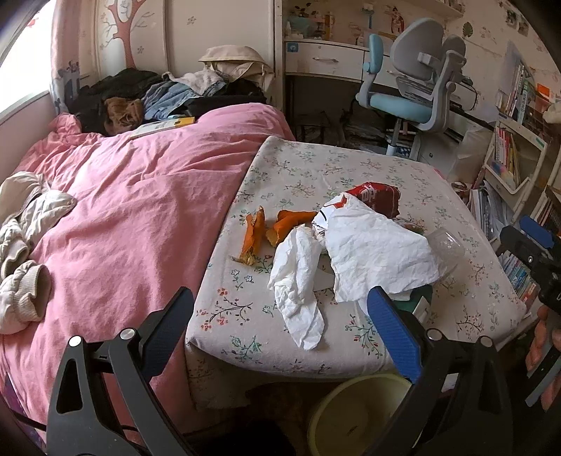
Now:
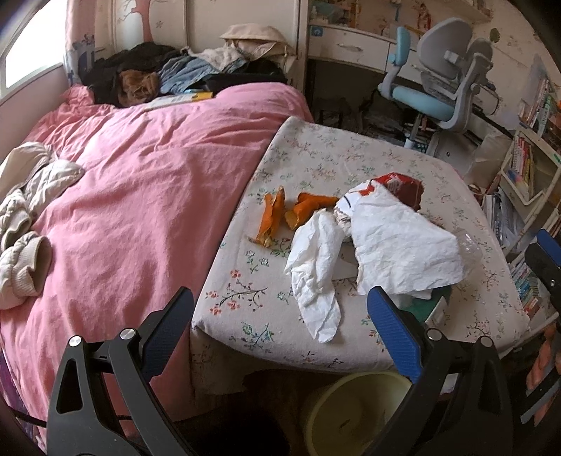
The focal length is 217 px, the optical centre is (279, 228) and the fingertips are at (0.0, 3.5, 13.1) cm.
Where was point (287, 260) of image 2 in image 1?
[270, 276]
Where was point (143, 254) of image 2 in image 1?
[137, 278]
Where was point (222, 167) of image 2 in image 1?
[205, 192]
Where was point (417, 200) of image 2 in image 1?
[394, 205]
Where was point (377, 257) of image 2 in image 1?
[351, 266]
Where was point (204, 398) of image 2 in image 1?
[207, 412]
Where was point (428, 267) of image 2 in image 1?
[402, 269]
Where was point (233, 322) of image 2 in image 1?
[223, 336]
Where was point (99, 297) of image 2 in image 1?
[98, 320]
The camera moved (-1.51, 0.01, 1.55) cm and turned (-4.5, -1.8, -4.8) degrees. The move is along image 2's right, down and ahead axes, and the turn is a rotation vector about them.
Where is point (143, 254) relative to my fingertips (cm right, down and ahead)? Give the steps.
Same point in image 1: (137, 278)
Lens distortion: too large to triangulate
Estimated depth ~ 20.6 cm
Right of the camera ~ -15.1 cm
Down from the camera ~ 2.9 cm
From the fingertips = (right, down, depth) - fingertips = (-15.1, 2.9, 20.6) - (0.0, 3.5, 13.1) = (-15.1, -0.6, 7.5) cm
Would closing now pinch that exact spot? no
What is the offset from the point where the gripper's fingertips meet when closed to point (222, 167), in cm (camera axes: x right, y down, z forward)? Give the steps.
Same point in image 1: (205, 192)
Lens distortion: small
Corrected for the turn = (205, 192) rotated by (4.5, 1.8, 4.8) degrees = (215, 169)
Parallax in x = 215 - 222 = -7 px, too small to triangulate
Estimated depth ~ 31.3 cm
Right of the camera ~ -8.6 cm
Down from the camera ~ -9.3 cm
From the fingertips = (right, down, depth) - fingertips = (-8.6, -9.3, 31.3) - (0.0, 3.5, 13.1) = (-8.6, -12.8, 18.2) cm
Would closing now pinch that exact spot? no
